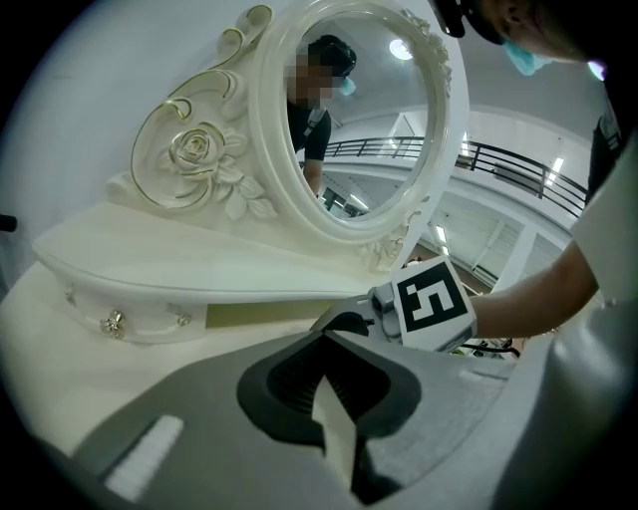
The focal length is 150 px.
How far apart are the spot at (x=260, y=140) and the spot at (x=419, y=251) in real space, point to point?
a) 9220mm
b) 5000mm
b) 5000mm
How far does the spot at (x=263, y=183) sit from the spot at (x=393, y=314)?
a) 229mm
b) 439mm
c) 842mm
a) 229mm
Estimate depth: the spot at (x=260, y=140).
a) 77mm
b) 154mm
b) 154mm
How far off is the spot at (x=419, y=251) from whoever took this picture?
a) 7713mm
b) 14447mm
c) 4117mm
c) 4117mm
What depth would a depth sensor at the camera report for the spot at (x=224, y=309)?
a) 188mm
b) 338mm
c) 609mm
a) 188mm
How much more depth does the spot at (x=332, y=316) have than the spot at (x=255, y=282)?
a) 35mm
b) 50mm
b) 50mm
